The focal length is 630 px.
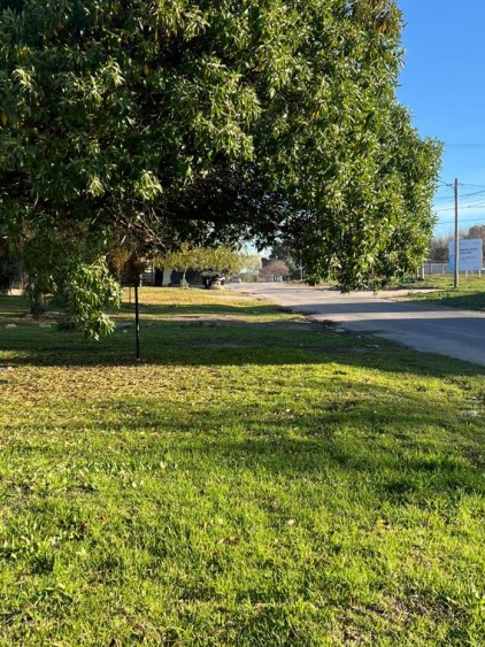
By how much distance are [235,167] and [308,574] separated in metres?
6.54

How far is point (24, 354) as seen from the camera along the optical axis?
12.4m

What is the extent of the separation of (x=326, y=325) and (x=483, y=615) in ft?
61.6

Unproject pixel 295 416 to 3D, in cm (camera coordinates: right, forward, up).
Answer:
(59, 693, -101)

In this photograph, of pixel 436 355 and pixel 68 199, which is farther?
pixel 436 355

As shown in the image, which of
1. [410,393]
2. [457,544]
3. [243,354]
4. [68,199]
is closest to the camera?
[457,544]

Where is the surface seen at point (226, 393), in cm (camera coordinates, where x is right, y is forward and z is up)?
(-19, 832, -91)

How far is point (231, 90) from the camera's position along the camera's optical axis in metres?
7.16

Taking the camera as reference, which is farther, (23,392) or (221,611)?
(23,392)

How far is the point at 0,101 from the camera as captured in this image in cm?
642

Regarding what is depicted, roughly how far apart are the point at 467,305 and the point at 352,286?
25.3 m

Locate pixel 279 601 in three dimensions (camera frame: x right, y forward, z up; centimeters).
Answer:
(18, 305, -133)

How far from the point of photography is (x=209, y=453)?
5.53 metres

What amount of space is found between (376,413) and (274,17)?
4884mm

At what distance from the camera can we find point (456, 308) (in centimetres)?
3233

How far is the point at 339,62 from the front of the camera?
8937 mm

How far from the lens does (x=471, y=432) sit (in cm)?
625

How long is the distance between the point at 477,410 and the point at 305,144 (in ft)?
13.5

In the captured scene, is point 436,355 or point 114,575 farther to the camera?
point 436,355

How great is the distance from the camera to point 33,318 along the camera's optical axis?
794 inches

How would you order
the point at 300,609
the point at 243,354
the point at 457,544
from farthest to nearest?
1. the point at 243,354
2. the point at 457,544
3. the point at 300,609

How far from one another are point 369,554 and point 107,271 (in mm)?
5534

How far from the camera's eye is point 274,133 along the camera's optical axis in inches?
315
